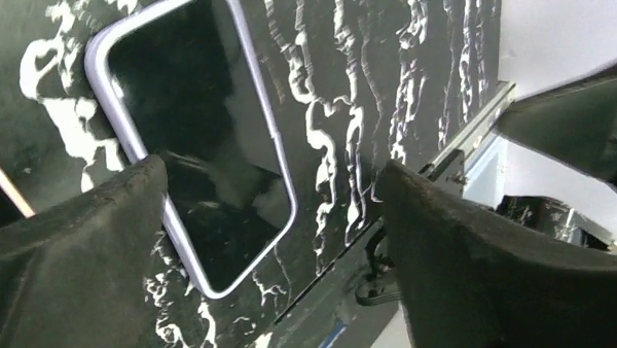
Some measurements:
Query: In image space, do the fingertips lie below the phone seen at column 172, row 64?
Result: Yes.
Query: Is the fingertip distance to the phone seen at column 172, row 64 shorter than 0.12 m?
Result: Yes.
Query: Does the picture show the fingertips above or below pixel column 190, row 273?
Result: Above.
